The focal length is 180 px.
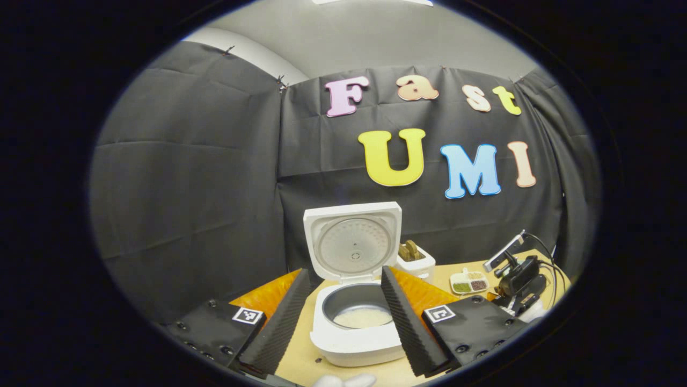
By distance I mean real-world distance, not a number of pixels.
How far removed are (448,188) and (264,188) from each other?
1.061m

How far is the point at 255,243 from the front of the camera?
825 millimetres

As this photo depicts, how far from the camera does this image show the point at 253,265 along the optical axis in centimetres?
77.1

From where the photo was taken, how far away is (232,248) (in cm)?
68.3

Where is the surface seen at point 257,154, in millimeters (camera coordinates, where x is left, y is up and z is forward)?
(524, 283, 922)

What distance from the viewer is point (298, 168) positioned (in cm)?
104.4

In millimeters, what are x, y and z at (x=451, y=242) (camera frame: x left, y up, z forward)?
(-615, -303, 812)

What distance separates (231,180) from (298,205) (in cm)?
45.0

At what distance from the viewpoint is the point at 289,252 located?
107.0cm

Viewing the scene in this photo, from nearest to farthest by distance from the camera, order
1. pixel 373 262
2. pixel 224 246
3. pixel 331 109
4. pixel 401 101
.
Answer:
1. pixel 373 262
2. pixel 224 246
3. pixel 401 101
4. pixel 331 109

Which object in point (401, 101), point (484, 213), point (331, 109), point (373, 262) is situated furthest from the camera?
point (331, 109)

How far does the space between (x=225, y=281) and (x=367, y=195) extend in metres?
0.926

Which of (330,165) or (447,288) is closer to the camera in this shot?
(447,288)

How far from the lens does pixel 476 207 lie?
0.766 metres

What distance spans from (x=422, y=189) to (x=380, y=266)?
1.825 ft

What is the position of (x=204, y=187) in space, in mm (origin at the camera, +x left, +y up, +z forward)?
(640, 43, 591)

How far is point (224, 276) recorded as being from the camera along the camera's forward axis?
0.590 metres

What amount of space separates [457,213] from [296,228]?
974 millimetres

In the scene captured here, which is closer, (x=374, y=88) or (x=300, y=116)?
(x=374, y=88)

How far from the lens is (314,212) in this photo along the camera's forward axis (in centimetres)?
44.4

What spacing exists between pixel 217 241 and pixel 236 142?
60.3cm

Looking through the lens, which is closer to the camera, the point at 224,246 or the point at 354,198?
the point at 224,246

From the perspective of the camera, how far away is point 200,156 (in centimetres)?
56.9
